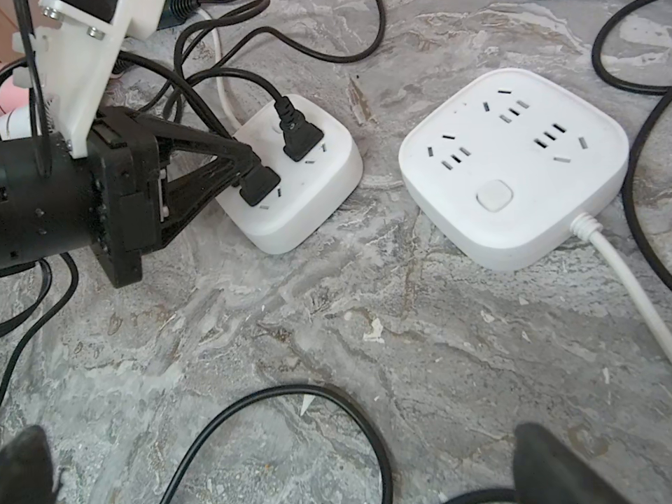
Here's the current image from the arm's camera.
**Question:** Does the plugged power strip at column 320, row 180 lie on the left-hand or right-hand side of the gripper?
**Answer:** Right.

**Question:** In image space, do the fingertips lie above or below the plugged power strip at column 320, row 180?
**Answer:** Below.

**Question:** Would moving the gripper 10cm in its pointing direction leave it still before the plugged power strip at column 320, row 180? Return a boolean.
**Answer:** True

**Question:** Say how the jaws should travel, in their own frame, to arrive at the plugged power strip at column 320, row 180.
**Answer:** 2.0cm right, 4.8cm down and 21.6cm forward.

